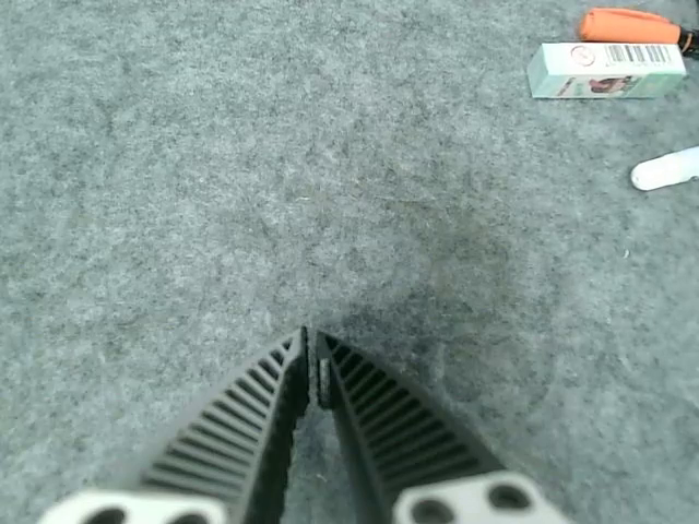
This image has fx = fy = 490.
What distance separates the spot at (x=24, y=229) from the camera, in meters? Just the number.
0.169
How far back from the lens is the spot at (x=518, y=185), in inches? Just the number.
7.5
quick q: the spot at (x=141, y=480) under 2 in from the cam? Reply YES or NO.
NO
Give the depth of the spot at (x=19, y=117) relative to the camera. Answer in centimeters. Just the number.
18.5
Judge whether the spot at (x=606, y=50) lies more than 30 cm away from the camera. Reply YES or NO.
NO
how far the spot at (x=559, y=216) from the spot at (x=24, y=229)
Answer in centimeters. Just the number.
19.2
